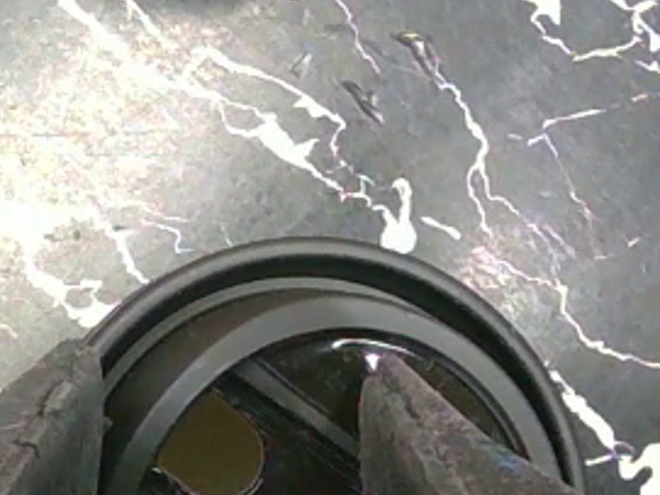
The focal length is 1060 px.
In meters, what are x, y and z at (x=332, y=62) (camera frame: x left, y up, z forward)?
(0.000, 0.049, 0.282)

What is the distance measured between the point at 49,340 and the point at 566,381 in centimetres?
13.8

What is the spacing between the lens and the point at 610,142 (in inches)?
11.83

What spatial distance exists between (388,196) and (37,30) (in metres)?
0.101

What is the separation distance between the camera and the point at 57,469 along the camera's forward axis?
108 millimetres

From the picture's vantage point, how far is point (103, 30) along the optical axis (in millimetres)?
267

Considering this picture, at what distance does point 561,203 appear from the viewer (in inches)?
11.63

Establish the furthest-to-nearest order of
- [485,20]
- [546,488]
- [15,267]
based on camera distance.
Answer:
1. [485,20]
2. [15,267]
3. [546,488]

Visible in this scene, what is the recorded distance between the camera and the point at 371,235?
28.1cm

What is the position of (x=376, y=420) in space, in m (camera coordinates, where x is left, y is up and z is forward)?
(-0.005, -0.020, 0.125)

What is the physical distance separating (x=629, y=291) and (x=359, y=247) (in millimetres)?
155

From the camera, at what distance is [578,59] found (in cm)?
30.0

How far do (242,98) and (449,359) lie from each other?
0.134 meters

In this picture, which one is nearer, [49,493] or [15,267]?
[49,493]

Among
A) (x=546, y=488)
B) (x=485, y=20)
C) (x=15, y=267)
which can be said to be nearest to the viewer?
(x=546, y=488)

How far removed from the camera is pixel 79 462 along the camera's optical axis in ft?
0.396

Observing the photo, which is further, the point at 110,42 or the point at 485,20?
the point at 485,20

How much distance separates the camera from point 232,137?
27.3cm

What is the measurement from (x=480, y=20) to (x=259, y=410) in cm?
16.9

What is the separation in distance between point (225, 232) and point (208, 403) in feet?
0.391

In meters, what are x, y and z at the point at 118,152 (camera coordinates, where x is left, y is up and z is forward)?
(0.054, 0.024, 0.265)

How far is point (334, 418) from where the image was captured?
159mm
